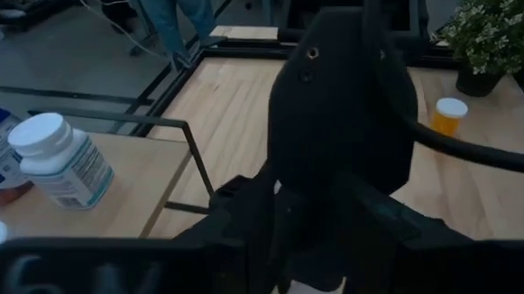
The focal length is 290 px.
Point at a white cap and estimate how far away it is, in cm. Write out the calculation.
Position in the image: (451, 107)
Edges: (436, 108), (467, 108)
Size in the image = 467 − 436 = 31 px
True size ≈ 4.7 cm
Distance from the camera = focal length × true size / size in the image = 290 × 4.7 / 31 = 44.0 cm
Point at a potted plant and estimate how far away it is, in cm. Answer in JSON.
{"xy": [501, 27], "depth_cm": 45.4}
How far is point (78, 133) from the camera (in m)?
0.255
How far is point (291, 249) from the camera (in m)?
0.148
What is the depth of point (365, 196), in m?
0.081
